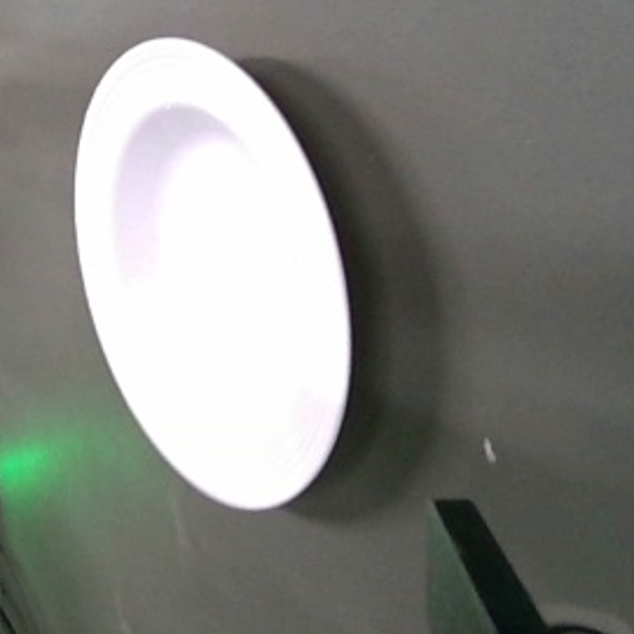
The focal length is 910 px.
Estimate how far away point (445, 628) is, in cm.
13.6
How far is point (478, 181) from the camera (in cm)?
31.5
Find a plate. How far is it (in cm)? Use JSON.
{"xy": [214, 279], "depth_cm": 44.9}
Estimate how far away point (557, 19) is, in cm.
28.0
